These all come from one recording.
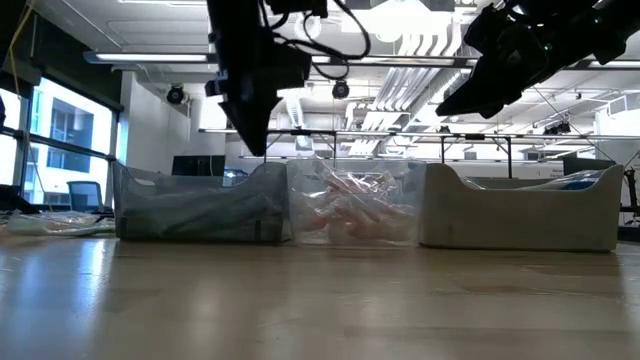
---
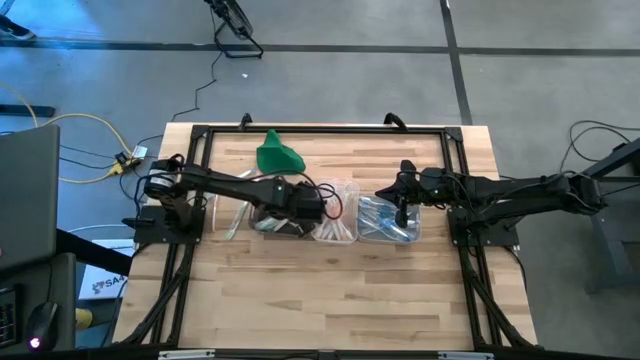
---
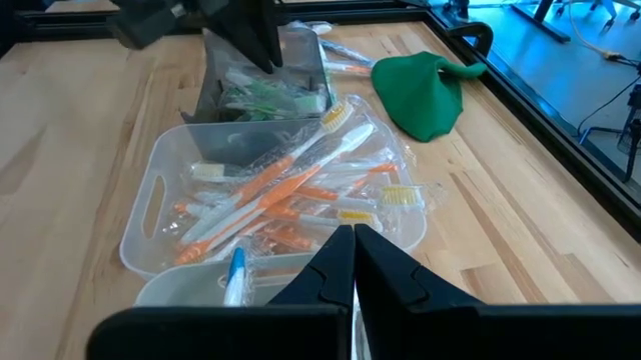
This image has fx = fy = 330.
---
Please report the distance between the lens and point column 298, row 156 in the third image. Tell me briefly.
250 mm from the camera.

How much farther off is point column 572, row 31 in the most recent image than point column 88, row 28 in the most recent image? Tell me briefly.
About 2293 mm further away.

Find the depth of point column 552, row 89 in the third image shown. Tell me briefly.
Looks like 2181 mm.

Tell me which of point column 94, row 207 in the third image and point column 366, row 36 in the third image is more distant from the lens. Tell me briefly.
Probably point column 366, row 36 in the third image.

